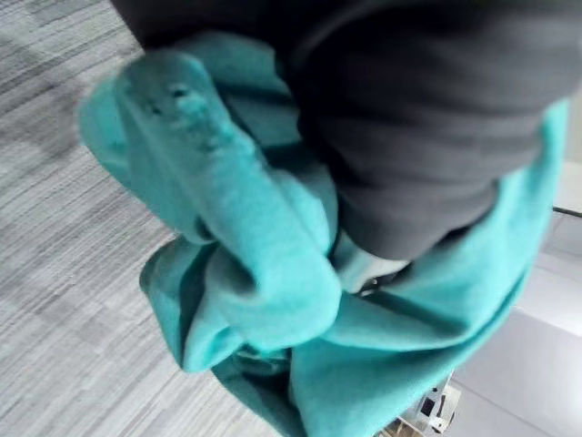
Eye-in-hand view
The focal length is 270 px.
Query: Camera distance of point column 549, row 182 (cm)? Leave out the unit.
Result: 7.4
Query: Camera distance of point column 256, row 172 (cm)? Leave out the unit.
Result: 6.4
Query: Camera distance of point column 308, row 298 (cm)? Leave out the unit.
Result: 7.7
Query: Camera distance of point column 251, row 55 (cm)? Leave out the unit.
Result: 5.8
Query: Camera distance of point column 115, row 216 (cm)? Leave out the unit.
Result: 65.7
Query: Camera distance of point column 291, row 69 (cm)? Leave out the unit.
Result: 5.5
